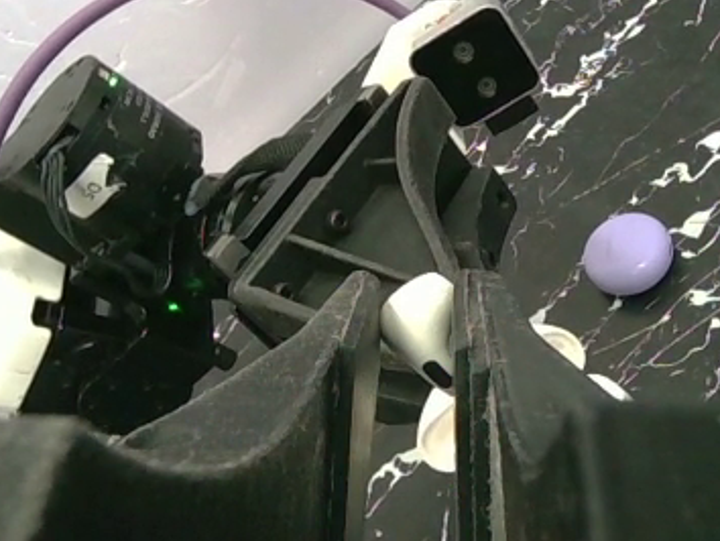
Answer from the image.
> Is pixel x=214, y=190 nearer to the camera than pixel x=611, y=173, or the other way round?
Pixel x=214, y=190.
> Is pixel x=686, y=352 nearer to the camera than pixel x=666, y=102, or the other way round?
Pixel x=686, y=352.
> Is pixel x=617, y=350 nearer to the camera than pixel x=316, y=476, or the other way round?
Pixel x=316, y=476.
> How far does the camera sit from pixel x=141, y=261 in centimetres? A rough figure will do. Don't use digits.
Thirty-three centimetres.
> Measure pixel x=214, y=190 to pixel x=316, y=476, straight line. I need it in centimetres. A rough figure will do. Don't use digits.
Twenty-six centimetres.
